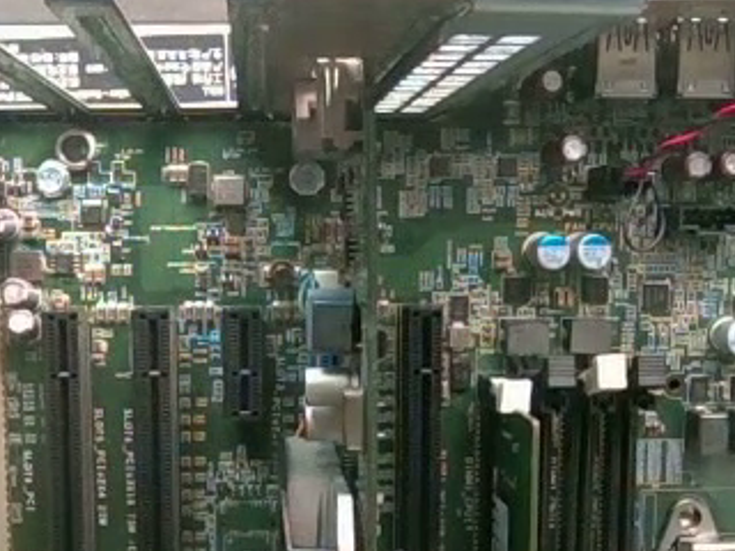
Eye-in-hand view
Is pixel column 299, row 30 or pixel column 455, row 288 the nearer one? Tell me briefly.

That's pixel column 299, row 30.

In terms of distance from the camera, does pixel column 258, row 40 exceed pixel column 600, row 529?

No.

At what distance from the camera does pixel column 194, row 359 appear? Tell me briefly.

About 20.9 centimetres from the camera.

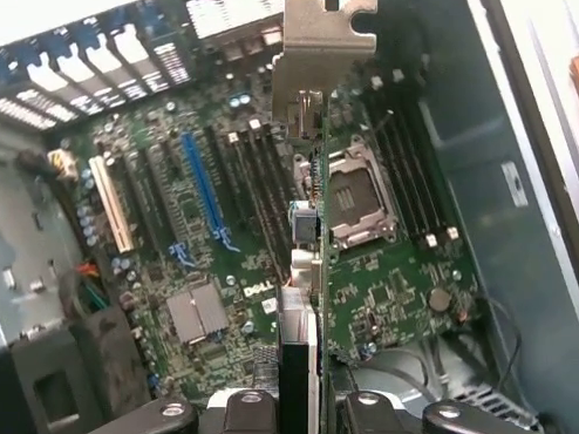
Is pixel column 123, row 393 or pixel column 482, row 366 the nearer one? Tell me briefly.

That's pixel column 123, row 393.

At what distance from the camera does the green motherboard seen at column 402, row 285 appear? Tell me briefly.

About 42.0 centimetres from the camera.

